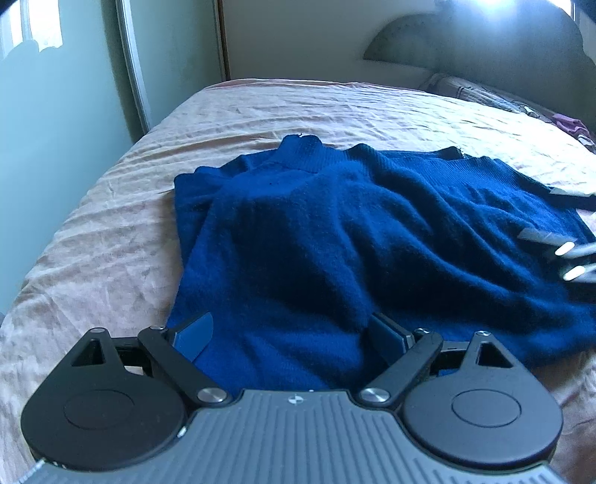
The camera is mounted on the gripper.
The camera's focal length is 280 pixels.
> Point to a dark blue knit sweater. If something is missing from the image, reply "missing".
(334,237)
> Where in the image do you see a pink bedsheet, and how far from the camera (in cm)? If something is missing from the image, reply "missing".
(112,260), 20cm
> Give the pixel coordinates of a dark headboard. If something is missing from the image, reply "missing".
(483,47)
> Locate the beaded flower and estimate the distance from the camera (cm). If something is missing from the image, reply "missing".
missing
